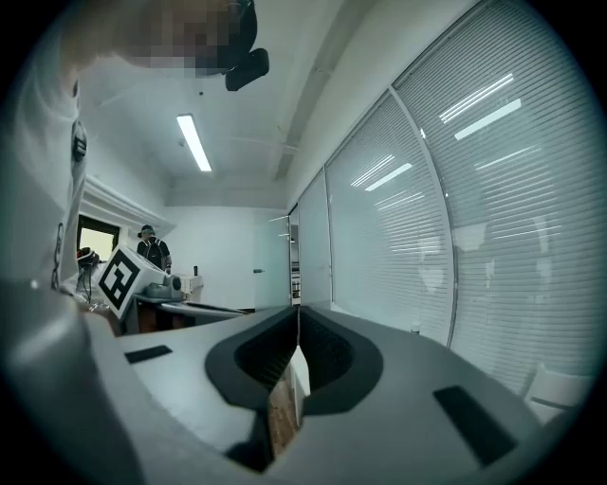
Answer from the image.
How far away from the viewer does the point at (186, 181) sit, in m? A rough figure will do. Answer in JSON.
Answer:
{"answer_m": 3.0}
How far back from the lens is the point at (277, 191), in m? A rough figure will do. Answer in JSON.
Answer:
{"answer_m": 3.8}
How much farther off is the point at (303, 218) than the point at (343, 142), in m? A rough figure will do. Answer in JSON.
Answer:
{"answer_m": 1.2}
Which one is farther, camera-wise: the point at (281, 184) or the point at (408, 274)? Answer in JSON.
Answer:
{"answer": "point at (281, 184)"}
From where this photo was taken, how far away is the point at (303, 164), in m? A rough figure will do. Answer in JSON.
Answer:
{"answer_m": 2.3}
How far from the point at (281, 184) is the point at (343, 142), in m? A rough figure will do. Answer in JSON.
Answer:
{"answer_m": 2.9}
